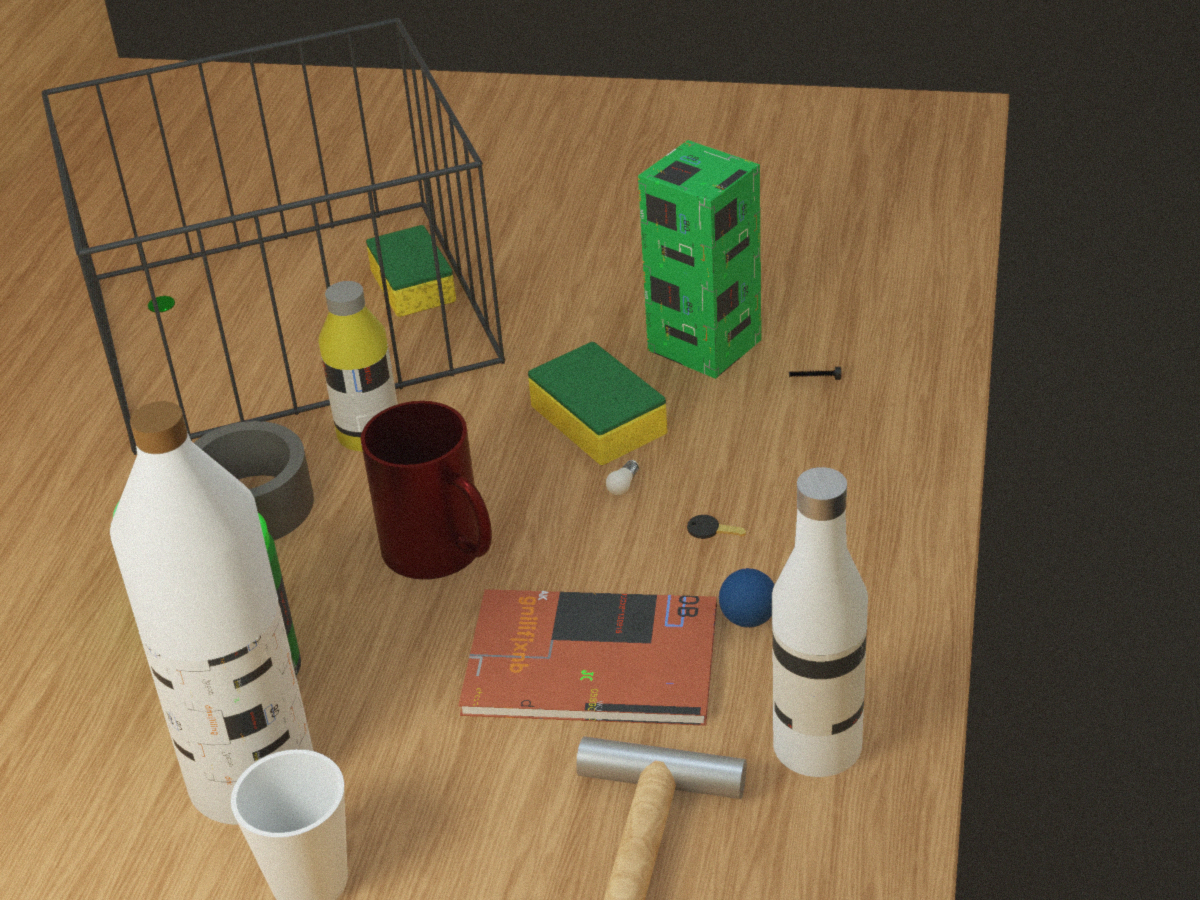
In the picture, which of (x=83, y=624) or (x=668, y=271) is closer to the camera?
(x=83, y=624)

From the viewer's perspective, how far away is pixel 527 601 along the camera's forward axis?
4.537ft

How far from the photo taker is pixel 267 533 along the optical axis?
50.27 inches

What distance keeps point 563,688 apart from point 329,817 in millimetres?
229

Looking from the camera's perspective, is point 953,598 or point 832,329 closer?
point 953,598

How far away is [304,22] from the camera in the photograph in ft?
12.86

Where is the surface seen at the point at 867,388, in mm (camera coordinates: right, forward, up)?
(224, 1573, 52)

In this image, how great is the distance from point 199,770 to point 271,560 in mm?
149

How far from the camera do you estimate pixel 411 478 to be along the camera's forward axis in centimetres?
136.1

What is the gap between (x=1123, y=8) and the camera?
3.74 meters

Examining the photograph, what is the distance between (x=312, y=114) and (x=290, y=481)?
44.5 centimetres

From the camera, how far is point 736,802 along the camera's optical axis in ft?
4.06

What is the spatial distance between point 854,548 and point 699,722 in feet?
0.69

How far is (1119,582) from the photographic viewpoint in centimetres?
247.8

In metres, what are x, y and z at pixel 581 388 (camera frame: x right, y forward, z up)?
(-0.015, 1.535, 0.050)

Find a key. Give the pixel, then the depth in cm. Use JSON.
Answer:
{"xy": [710, 527], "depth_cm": 144.5}

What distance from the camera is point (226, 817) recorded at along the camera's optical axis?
4.087 ft

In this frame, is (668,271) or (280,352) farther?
(280,352)
